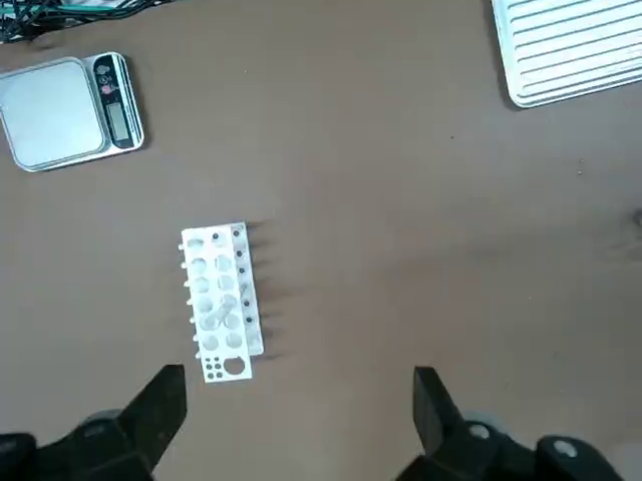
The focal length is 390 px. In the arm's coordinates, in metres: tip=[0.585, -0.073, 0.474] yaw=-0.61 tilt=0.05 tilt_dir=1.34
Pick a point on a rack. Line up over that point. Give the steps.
Rack: pixel (219, 303)
Where the gripper would land: (327, 252)
Offset right in the image ≈ -0.151 m
Offset up in the image ≈ -0.062 m
Image right, in the arm's axes = (cos(yaw), sin(yaw)) = (cos(-0.61), sin(-0.61)) = (0.820, -0.573)
Image up, in the arm's axes = (-sin(yaw), cos(yaw)) = (0.573, 0.820)
Move = offset right * image right + offset up * image up = -0.151 * (0.820, -0.573) + (-0.062) * (0.573, 0.820) = (-0.159, 0.036) m
Target = tip + move = (0.585, -0.073) + (-0.159, 0.036) = (0.426, -0.037) m
Length of the move = sqrt((-0.159)^2 + 0.036^2) = 0.163 m
Already lined up (within 0.02 m)? 0.163 >= 0.02, so no
